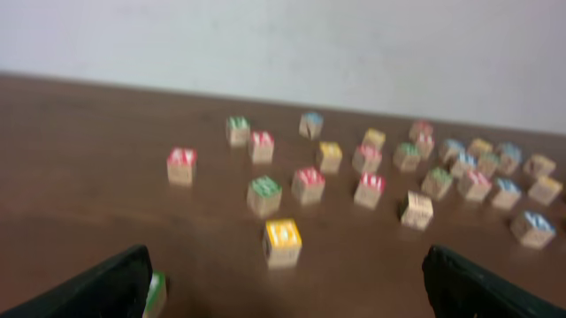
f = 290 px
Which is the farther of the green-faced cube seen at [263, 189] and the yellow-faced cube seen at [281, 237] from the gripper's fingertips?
the green-faced cube
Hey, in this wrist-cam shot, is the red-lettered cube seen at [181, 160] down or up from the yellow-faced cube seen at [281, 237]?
up
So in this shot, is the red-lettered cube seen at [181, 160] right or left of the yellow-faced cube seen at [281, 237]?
left
